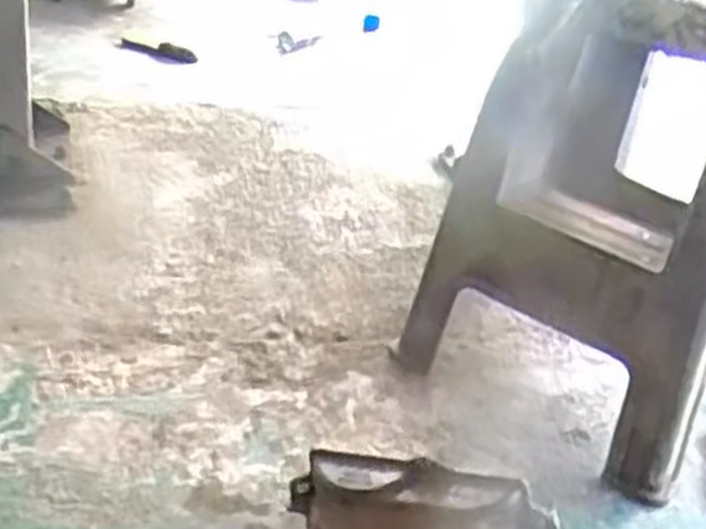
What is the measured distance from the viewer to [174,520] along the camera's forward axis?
1.169 m

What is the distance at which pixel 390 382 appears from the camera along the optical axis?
1.461m

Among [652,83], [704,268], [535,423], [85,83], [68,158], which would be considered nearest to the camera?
[704,268]

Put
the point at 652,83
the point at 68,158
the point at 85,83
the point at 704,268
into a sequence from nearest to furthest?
the point at 704,268, the point at 652,83, the point at 68,158, the point at 85,83

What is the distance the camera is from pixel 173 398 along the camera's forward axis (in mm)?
1367

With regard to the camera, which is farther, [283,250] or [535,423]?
[283,250]

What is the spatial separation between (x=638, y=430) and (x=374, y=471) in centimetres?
52.5

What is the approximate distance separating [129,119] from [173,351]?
92.1cm

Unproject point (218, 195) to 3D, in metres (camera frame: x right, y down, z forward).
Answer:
(-0.271, -0.138, 1.914)

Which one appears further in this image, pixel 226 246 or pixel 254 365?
pixel 226 246

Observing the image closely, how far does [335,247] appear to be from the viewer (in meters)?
1.787

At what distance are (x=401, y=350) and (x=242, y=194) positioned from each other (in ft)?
1.921

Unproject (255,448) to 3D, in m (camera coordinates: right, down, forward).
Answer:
(-0.132, 0.246, 1.302)

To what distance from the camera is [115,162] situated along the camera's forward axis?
1.950 metres

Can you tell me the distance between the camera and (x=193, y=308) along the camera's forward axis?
5.094ft

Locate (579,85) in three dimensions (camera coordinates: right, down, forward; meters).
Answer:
(0.313, -0.249, 1.362)

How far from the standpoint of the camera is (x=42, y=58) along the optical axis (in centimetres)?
224.1

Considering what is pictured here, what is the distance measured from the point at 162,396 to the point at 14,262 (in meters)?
0.393

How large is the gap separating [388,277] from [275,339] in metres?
0.280

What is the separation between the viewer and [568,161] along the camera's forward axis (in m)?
1.491

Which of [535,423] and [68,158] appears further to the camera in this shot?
[68,158]

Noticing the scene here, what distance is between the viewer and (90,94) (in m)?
2.347

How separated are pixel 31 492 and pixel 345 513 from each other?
1.522 ft
